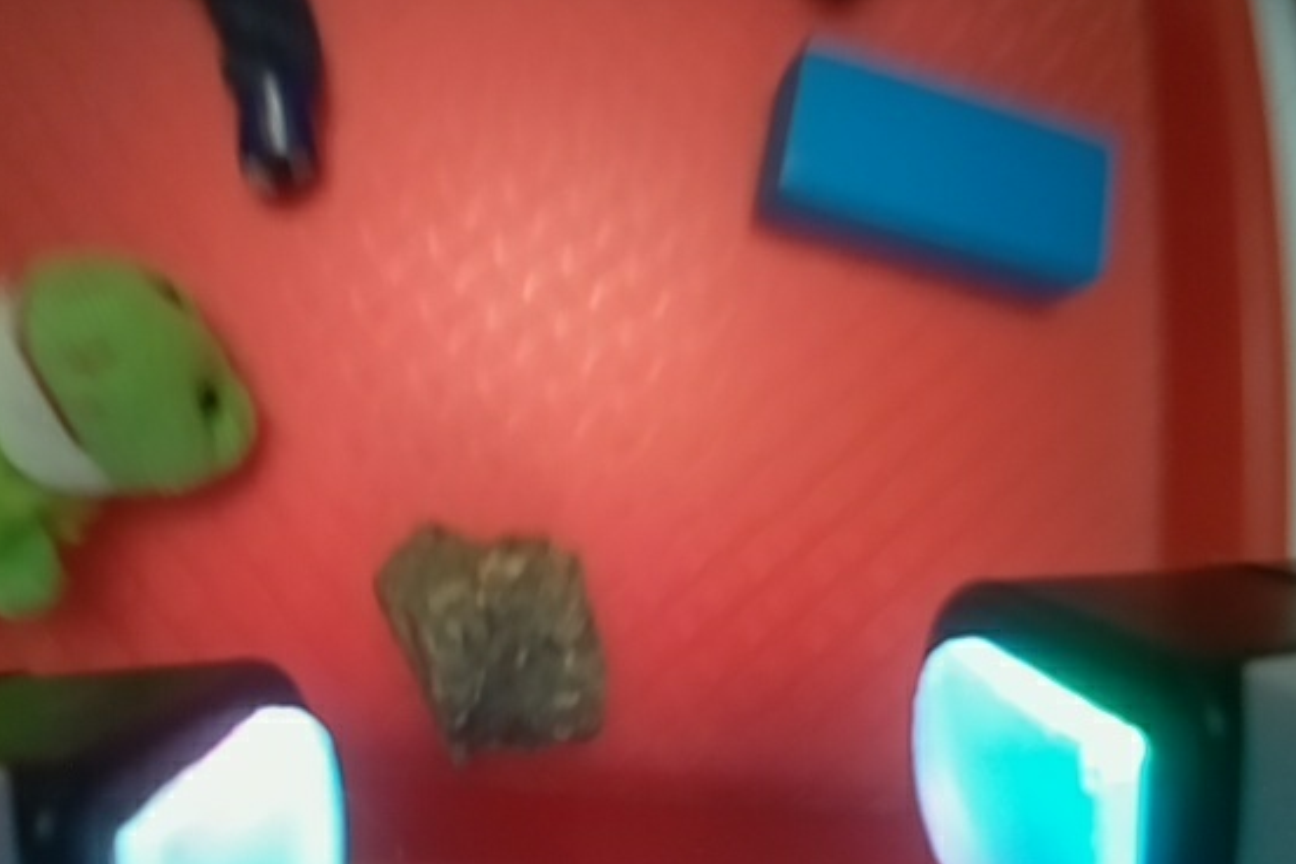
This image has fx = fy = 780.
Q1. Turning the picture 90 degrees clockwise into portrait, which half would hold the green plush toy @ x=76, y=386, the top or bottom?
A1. top

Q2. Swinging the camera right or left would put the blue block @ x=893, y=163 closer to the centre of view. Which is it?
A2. right

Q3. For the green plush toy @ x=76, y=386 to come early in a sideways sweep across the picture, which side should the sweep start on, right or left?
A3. left

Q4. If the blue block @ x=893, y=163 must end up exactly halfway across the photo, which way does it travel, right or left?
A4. left

